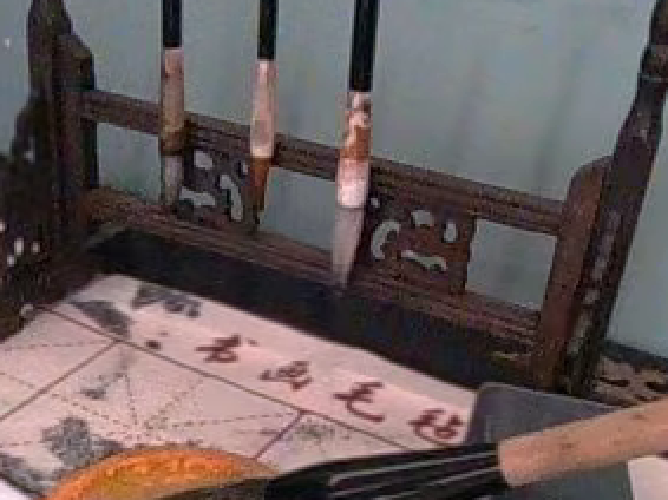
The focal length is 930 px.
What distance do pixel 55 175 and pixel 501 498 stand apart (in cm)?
26.8

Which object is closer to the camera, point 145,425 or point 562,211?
point 562,211

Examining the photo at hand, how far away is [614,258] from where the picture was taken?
0.329m

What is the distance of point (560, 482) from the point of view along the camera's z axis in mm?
266

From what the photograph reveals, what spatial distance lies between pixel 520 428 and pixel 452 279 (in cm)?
9.3

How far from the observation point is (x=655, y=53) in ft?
1.002

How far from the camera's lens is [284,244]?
0.400 m

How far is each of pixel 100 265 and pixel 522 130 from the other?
226 mm

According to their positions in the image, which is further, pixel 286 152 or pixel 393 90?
pixel 393 90

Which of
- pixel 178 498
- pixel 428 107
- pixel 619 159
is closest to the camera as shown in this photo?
pixel 178 498

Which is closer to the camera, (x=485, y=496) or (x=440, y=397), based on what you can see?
(x=485, y=496)

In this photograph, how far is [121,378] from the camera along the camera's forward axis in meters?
0.410

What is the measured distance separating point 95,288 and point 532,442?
0.290 metres

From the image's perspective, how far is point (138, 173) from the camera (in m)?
0.584

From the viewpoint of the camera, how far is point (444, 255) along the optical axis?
36.8 centimetres

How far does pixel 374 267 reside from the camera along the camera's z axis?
1.259 feet

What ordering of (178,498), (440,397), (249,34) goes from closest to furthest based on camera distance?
(178,498) < (440,397) < (249,34)

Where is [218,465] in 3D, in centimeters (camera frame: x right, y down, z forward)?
(-4.1, 7.8, 33.0)

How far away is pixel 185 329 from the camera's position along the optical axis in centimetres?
44.8

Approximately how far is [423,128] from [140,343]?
0.595 ft

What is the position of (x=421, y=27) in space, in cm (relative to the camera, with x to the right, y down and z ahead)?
(4.3, -10.9, 47.0)

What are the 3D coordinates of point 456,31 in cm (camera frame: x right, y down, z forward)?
(6.0, -10.5, 46.1)

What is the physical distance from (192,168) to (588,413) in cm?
20.1
